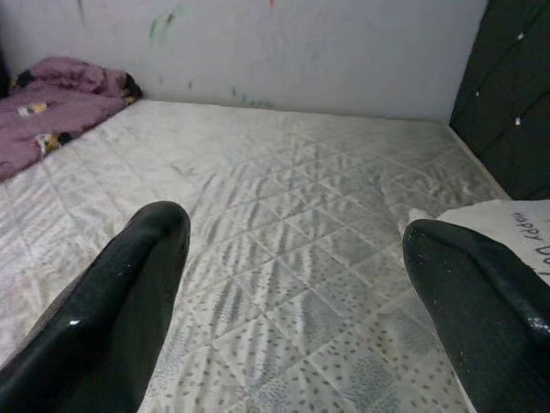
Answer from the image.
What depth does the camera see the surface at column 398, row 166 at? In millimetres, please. 1037 millimetres
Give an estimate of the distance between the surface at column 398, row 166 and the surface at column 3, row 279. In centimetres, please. 98.0 centimetres
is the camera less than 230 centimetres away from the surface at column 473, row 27 yep
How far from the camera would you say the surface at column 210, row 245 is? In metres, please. 0.709 metres
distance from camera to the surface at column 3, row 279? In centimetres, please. 62.1 centimetres
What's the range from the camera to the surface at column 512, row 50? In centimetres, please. 95.7 centimetres
